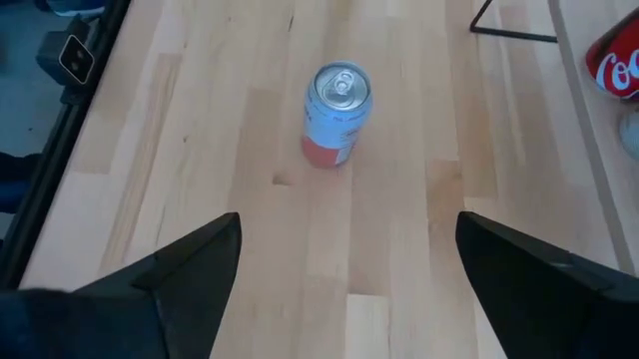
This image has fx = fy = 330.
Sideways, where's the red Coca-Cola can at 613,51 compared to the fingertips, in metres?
Right 0.234 metres
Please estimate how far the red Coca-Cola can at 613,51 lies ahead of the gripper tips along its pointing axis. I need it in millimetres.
~196 millimetres
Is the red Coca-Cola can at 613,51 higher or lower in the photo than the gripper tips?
Higher
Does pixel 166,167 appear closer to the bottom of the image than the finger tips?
No
